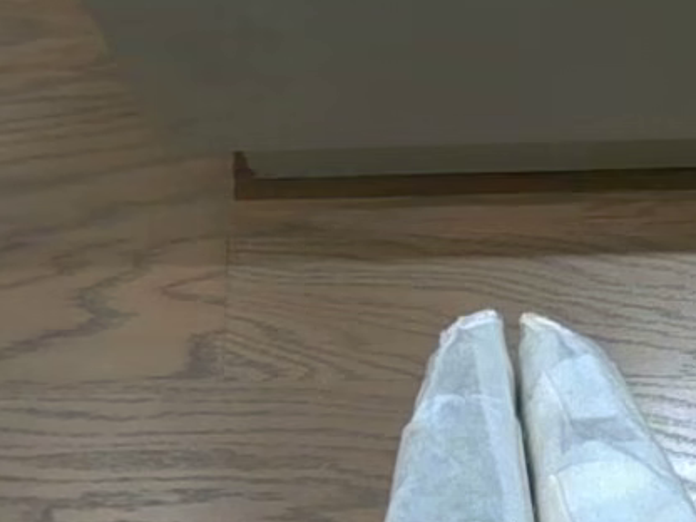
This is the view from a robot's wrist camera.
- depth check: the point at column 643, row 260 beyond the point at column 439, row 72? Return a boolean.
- True
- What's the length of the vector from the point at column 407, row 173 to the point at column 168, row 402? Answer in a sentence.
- They're about 285 mm apart.
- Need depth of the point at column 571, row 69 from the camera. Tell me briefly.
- 783 mm from the camera.
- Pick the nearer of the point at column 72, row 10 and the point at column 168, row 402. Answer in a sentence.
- Pretty sure it's the point at column 168, row 402.
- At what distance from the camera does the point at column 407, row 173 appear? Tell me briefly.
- Looks like 968 mm.
